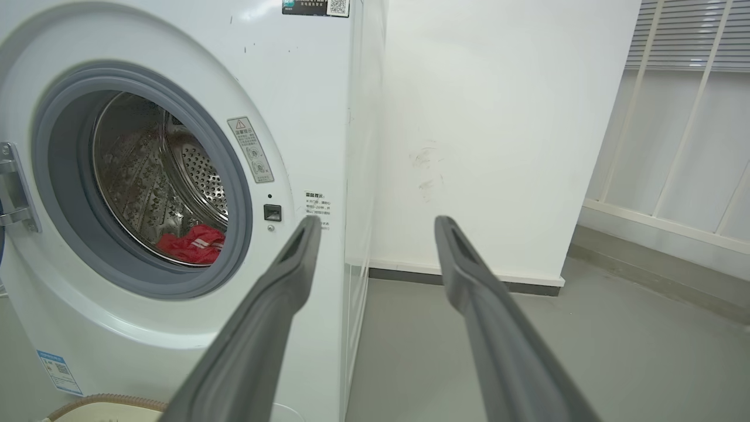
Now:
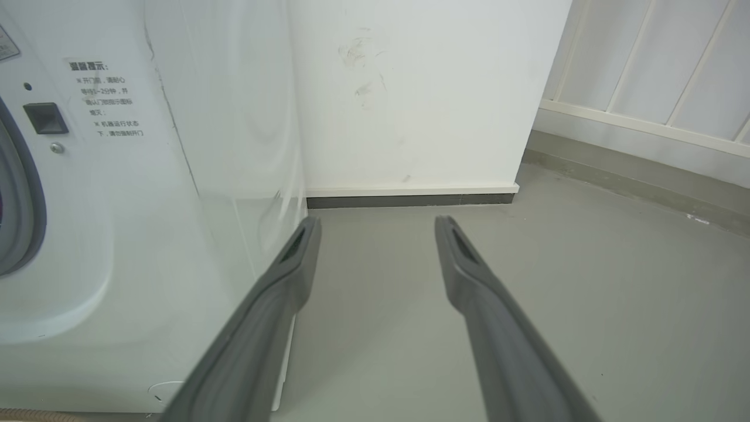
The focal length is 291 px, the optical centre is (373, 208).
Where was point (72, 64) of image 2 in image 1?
[307, 193]
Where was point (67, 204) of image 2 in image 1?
[259, 259]
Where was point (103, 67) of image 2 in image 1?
[322, 196]
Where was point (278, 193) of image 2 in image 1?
[361, 263]
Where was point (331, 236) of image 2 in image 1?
[386, 305]
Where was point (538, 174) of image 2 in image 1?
[585, 271]
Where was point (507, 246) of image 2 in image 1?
[551, 337]
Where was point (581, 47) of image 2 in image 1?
[624, 157]
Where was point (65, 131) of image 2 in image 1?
[279, 220]
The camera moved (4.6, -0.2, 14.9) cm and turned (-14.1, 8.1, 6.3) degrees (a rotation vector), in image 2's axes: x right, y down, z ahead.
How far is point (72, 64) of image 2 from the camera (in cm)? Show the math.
Same point in image 1: (307, 193)
Lens distortion: too large to triangulate
Depth by eye ~ 15.7 cm
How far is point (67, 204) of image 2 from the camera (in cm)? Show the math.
Same point in image 1: (259, 259)
Lens distortion: too large to triangulate
Depth by eye ~ 22.8 cm
